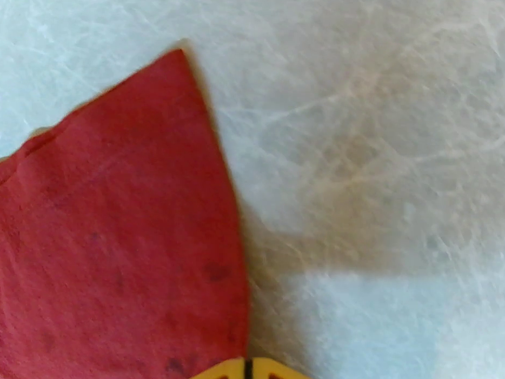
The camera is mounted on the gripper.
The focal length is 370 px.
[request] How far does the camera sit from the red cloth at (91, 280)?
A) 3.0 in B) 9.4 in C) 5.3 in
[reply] C
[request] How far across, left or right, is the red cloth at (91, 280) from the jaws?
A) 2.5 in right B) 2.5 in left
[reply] B
